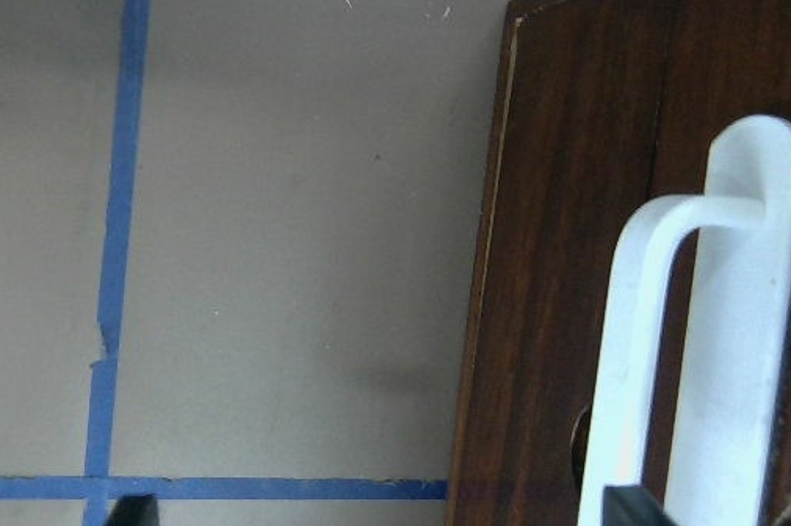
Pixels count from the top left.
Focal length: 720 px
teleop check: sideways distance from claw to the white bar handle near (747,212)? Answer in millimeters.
Right 88 mm

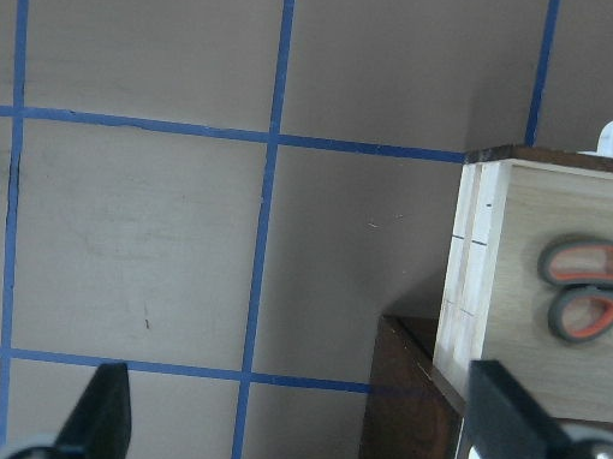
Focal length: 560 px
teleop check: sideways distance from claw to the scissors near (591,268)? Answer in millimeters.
Right 239 mm

